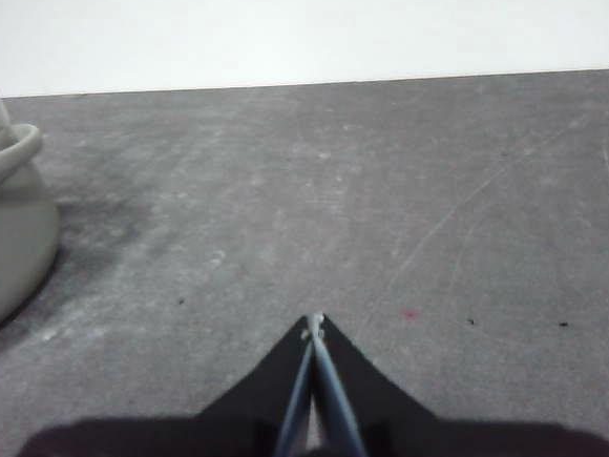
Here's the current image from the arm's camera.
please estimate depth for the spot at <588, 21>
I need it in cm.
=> About 64.2 cm.
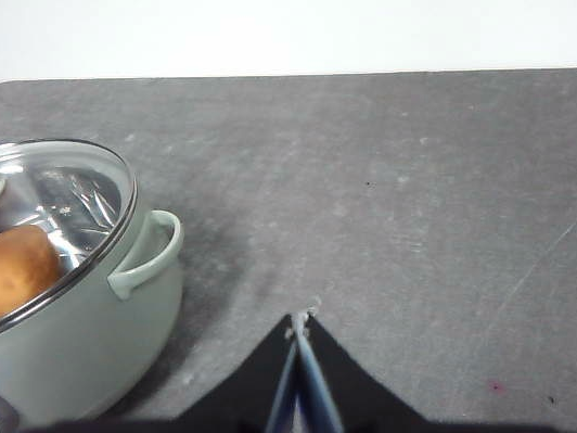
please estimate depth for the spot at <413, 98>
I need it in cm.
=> About 69.1 cm.
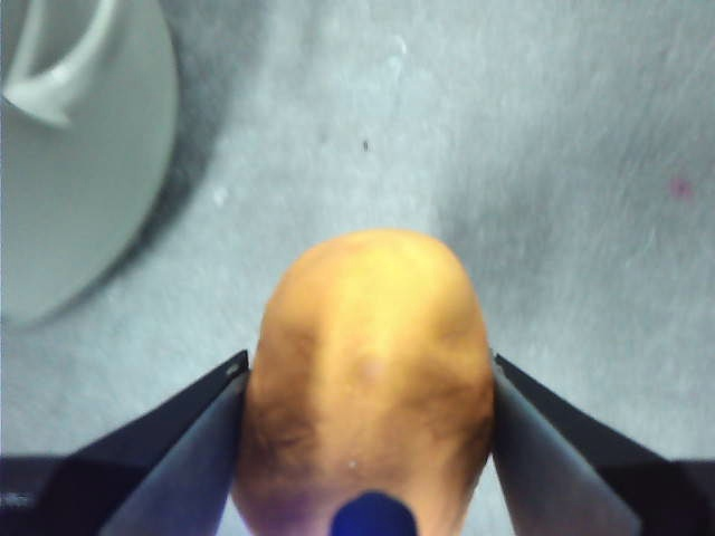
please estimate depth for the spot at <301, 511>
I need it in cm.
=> About 9.4 cm.
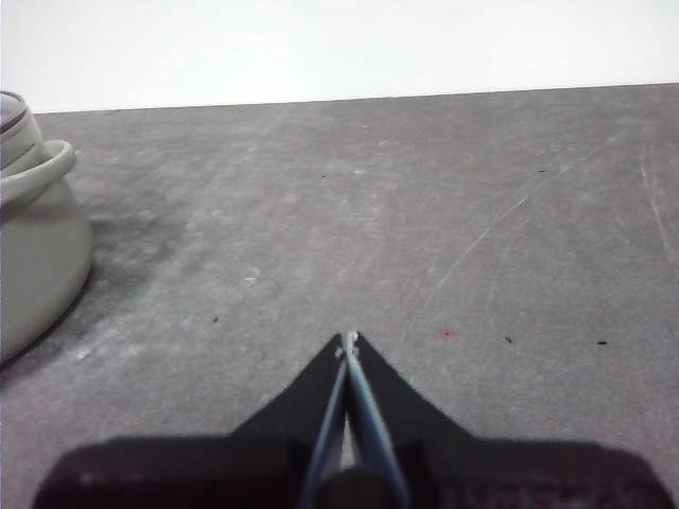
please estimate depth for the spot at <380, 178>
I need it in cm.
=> About 49.9 cm.
